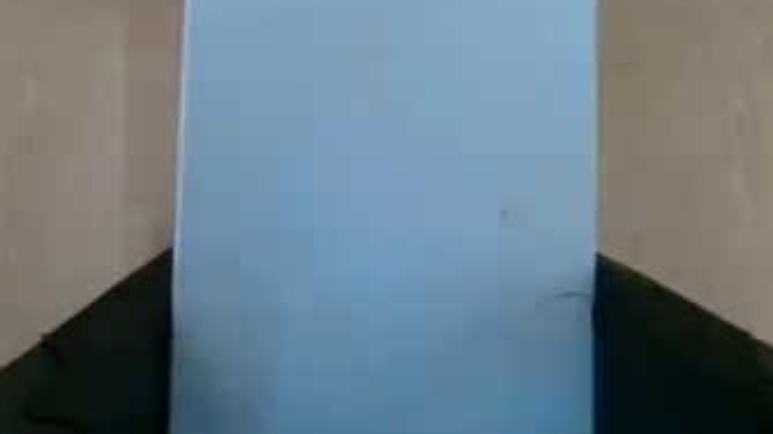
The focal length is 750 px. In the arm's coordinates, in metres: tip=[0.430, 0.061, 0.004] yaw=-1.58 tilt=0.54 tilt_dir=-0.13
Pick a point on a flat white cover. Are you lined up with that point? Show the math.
Flat white cover: at (388, 95)
Spot straight below the gripper: (382, 295)
Error right in the picture: about -0.002 m
Error up in the picture: about 0.023 m
Picture right, in the arm's axes = (cos(yaw), sin(yaw)) = (cos(-1.58), sin(-1.58)) = (-0.009, -1.000)
Picture up, in the arm's axes = (-sin(yaw), cos(yaw)) = (1.000, -0.009)
Move = error right * picture right + error up * picture up = -0.002 * (-0.009, -1.000) + 0.023 * (1.000, -0.009) = (0.023, 0.002) m
New position = tip + move = (0.430, 0.061) + (0.023, 0.002) = (0.453, 0.063) m
Length of the move = sqrt(0.023^2 + 0.002^2) = 0.023 m
Lined up (within 0.02 m)? 0.023 >= 0.02, so no
